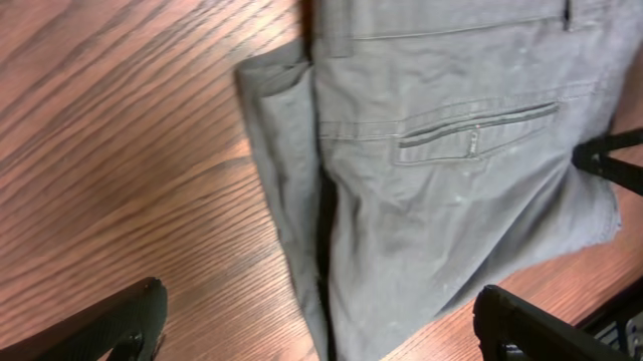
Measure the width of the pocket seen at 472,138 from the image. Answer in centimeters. 3.3
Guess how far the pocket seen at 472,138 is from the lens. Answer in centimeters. 24.5
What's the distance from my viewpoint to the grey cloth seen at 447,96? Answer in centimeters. 23.0
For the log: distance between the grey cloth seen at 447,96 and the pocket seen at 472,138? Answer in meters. 0.040
